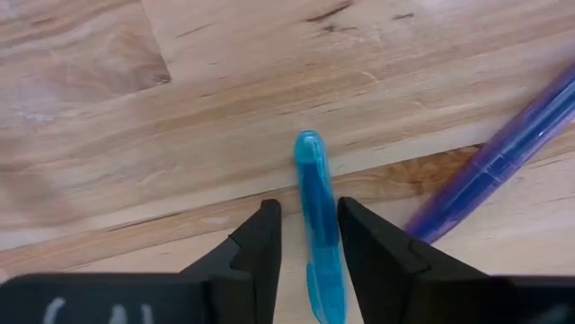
Question: Tell me the distance from the viewpoint to the spot at pixel (x=77, y=99).
Answer: 7.7 centimetres

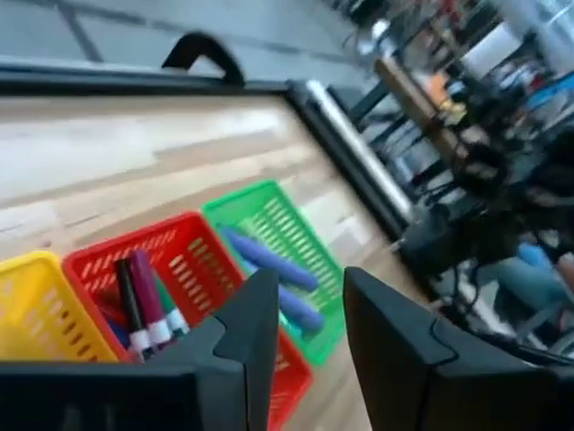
Question: Tell me the distance from the viewpoint to the spot at pixel (x=482, y=322).
Answer: 60.8 centimetres

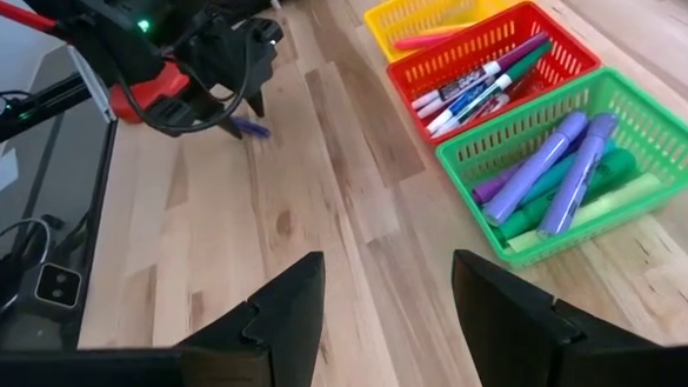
Question: Tell me the distance from the viewpoint to the spot at pixel (x=299, y=49).
Answer: 55.5 centimetres

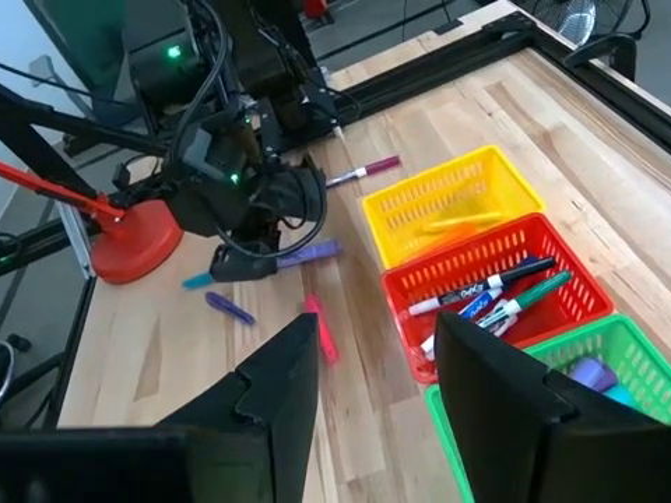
Question: Tell me the distance from the viewpoint to the spot at pixel (x=49, y=187).
Answer: 61.9 centimetres

